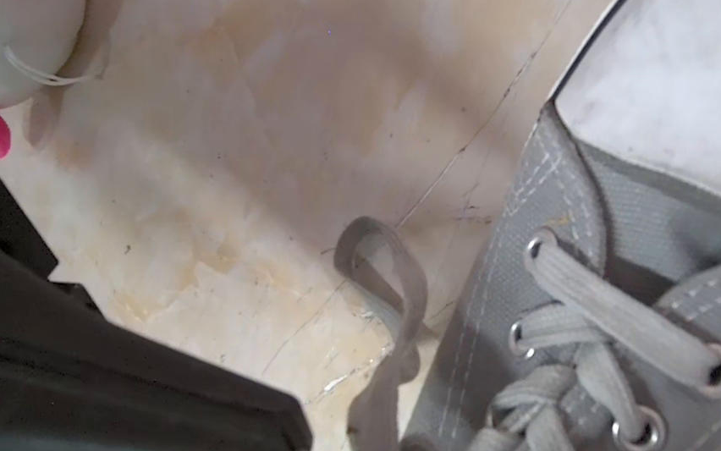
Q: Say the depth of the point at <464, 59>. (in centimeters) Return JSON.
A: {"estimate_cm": 18.4}
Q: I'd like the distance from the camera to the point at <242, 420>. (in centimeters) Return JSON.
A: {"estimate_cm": 9.8}
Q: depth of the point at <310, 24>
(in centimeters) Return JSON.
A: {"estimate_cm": 23.9}
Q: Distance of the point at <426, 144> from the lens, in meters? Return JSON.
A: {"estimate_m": 0.189}
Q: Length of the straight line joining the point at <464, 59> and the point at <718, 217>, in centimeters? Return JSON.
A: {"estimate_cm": 10.8}
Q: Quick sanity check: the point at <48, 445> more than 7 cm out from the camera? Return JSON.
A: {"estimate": true}
